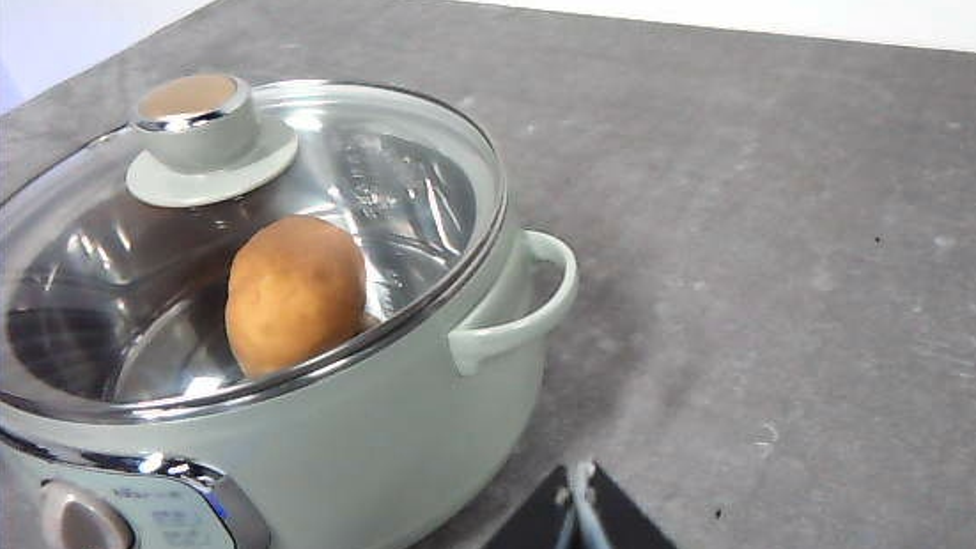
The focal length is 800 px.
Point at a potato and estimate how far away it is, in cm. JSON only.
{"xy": [298, 278], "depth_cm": 36.9}
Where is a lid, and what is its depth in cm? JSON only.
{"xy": [116, 243], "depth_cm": 40.6}
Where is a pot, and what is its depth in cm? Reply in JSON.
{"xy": [170, 466], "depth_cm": 28.4}
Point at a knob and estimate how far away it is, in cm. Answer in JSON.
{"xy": [80, 523], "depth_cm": 29.6}
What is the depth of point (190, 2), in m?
1.054
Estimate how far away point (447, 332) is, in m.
0.311
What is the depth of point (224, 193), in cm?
31.7
